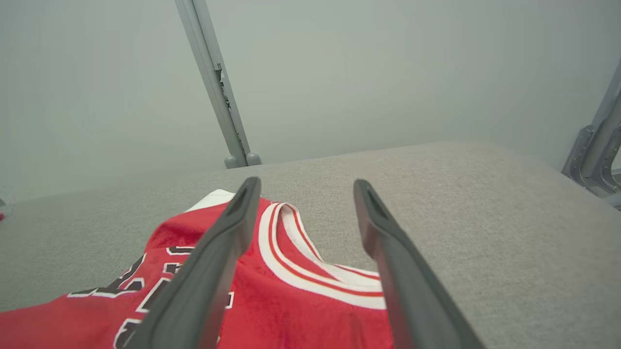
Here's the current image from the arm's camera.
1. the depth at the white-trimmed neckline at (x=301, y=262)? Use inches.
8.6
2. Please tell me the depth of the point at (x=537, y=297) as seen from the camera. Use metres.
0.167
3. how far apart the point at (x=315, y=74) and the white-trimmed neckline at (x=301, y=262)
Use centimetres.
51.1
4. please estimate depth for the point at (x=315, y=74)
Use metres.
0.606
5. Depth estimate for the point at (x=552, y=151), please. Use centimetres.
71.2
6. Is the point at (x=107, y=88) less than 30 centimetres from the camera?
no
